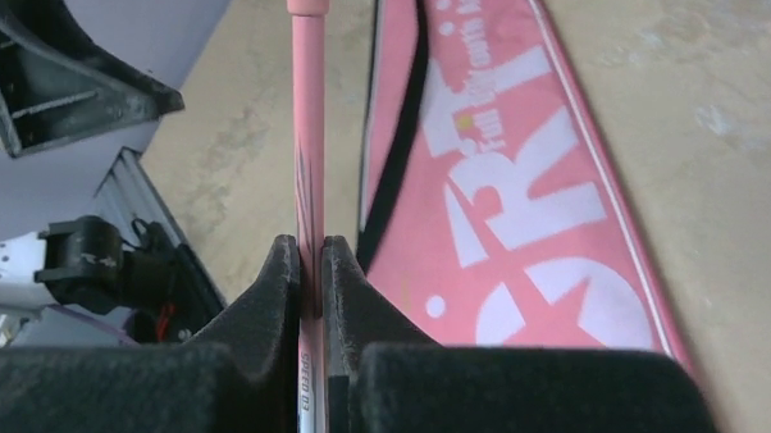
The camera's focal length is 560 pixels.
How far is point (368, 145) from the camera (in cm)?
48.3
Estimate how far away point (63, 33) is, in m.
0.377
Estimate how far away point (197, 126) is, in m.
0.738
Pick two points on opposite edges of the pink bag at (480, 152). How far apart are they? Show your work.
Physical size: about 17.8 cm
Opposite edges: (362, 200), (587, 109)
Apparent size = sqrt((587 - 362)^2 + (200 - 109)^2) = 243 px
